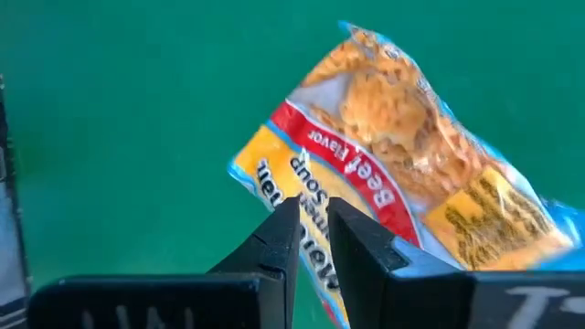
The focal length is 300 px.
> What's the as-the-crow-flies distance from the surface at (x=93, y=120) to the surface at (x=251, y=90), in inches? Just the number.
6.9
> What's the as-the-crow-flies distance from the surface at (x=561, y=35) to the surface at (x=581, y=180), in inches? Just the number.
2.5
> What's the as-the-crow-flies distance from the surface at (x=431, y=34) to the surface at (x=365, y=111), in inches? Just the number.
2.3
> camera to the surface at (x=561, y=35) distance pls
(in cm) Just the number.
12.7
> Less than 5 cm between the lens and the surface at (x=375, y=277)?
no
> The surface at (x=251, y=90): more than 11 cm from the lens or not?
yes
